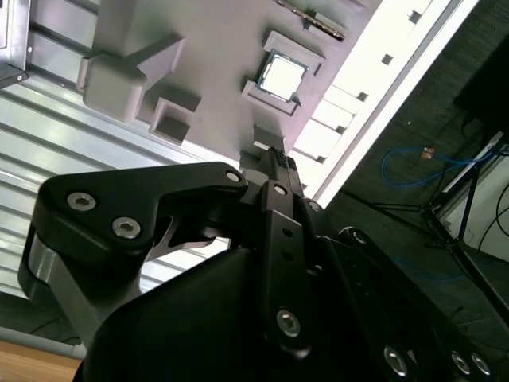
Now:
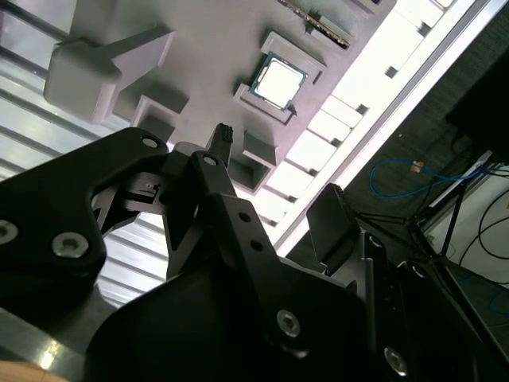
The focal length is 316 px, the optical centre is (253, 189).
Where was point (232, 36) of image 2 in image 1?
[237, 38]
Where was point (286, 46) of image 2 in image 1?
[287, 43]
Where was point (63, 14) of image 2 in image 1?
[85, 32]
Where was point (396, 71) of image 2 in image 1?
[391, 58]
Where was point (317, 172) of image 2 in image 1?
[324, 158]
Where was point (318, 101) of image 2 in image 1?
[320, 91]
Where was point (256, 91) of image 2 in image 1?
[262, 86]
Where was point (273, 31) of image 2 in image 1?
[273, 30]
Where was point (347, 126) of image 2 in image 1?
[349, 113]
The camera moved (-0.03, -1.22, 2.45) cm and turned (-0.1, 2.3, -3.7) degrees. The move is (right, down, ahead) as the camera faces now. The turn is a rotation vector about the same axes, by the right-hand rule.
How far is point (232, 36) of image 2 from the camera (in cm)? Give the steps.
Same point in image 1: (237, 38)
Lens distortion: small
With the camera's turn undone = (237, 38) rotated by (0.1, -2.3, 3.7) degrees = (234, 36)
Disparity in x = 234 - 232 = 2 px, too small to triangulate
Depth ≈ 25.9 cm
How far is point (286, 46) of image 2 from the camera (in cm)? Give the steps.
Same point in image 1: (287, 43)
Lens distortion: small
With the camera's turn undone = (287, 43) rotated by (0.1, -2.3, 3.7) degrees = (284, 45)
Disparity in x = 284 - 286 = -2 px, too small to triangulate
Depth ≈ 25.4 cm
